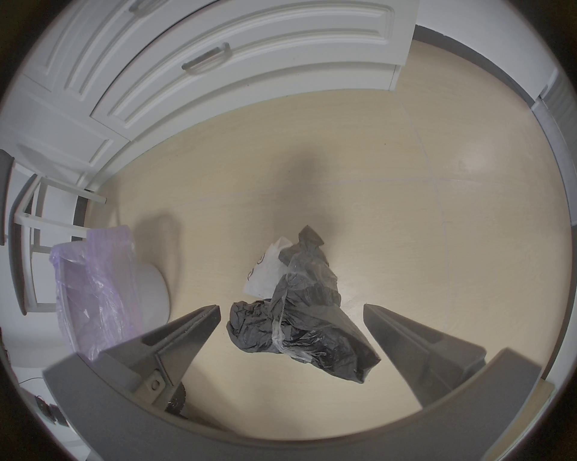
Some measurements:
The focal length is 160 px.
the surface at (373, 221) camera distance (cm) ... 24
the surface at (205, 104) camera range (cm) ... 30
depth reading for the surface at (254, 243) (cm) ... 27
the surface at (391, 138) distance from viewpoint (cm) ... 25
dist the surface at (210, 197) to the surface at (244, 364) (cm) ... 35
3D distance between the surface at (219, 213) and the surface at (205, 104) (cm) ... 30
